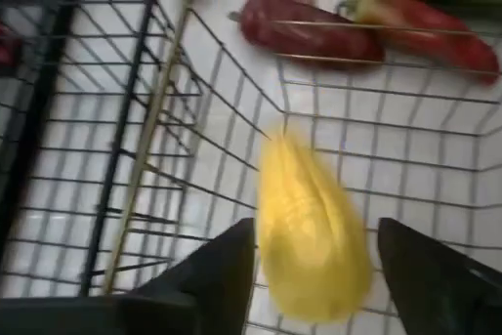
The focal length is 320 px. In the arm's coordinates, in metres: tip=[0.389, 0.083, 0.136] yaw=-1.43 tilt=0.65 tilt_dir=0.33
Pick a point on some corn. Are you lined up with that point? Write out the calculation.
Corn: pixel (308, 234)
Where the gripper would land if lowered vertically: (321, 242)
Gap right in the image ≈ -0.006 m
Gap up in the image ≈ 0.004 m
Image right, in the arm's axes = (cos(yaw), sin(yaw)) = (cos(-1.43), sin(-1.43)) = (0.140, -0.990)
Image up, in the arm's axes = (-sin(yaw), cos(yaw)) = (0.990, 0.140)
Move = gap right × image right + gap up × image up = -0.006 × (0.140, -0.990) + 0.004 × (0.990, 0.140) = (0.003, 0.006) m
New position = tip + move = (0.389, 0.083) + (0.003, 0.006) = (0.392, 0.089) m
Distance to move = √(0.003² + 0.006²) = 0.007 m
Lined up (within 0.02 m)? 0.007 < 0.02, so yes
